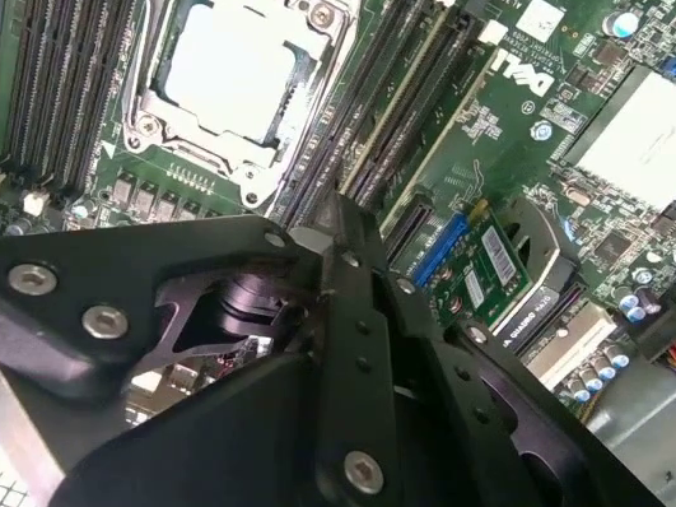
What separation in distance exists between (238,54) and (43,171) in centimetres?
10.7

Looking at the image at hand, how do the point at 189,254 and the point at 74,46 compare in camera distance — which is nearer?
the point at 189,254

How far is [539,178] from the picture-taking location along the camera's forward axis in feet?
0.711

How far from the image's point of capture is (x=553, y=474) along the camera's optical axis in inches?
4.00

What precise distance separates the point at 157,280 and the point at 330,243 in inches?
2.39

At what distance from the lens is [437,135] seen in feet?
0.644

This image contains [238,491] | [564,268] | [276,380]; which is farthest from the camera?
[564,268]

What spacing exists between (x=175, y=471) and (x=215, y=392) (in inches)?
0.62

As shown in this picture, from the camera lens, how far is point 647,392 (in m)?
0.249

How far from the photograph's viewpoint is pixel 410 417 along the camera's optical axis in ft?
0.301

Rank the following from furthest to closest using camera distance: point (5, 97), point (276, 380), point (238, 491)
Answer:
point (5, 97) → point (276, 380) → point (238, 491)

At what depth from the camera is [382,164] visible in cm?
21.5

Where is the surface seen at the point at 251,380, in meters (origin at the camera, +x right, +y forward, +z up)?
(-0.014, 0.081, -0.020)

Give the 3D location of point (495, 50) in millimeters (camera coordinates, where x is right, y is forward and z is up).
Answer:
(51, 166, 66)

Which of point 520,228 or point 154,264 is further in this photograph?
point 520,228

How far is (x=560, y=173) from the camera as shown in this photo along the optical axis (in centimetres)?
21.5

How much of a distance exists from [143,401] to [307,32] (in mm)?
190

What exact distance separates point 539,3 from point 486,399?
15.3 centimetres

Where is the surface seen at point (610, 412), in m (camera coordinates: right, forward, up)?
(0.140, 0.264, -0.081)

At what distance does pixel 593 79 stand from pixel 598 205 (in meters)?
0.055

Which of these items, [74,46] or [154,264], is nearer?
[154,264]

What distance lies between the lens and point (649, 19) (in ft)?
0.606

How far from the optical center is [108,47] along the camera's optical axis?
0.193 m
